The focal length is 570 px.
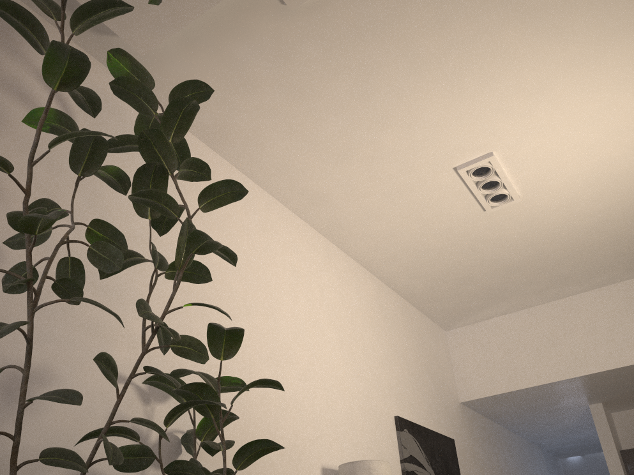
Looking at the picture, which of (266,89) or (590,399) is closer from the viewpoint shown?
(266,89)

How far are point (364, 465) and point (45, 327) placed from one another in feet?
6.56

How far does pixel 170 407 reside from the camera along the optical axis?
254cm

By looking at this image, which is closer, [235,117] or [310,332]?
[235,117]

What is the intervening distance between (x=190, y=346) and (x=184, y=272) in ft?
1.02

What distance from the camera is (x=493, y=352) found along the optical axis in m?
5.99

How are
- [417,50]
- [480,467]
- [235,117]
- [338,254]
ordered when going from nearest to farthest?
[417,50] < [235,117] < [338,254] < [480,467]

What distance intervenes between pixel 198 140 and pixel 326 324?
1568 millimetres

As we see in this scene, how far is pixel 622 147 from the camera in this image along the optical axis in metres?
3.83

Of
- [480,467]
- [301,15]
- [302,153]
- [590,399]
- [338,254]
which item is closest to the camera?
[301,15]

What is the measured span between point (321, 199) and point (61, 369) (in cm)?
235

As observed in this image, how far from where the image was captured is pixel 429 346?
18.9ft

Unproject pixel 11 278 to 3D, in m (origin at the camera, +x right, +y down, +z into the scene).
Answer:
(-0.87, 0.12, 1.61)

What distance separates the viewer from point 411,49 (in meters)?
3.04

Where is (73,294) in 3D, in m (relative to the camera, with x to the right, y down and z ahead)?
(-0.68, 0.16, 1.58)

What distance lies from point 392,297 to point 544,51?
2780 millimetres

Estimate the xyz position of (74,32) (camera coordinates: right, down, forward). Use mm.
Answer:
(-682, -574, 1617)

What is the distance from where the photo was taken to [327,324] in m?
4.07

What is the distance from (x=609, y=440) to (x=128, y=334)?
574 cm

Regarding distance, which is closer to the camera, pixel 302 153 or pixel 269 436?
pixel 269 436

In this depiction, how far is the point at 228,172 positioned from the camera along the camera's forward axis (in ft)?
12.0

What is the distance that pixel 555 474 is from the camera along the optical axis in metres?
8.67

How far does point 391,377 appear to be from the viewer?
185 inches
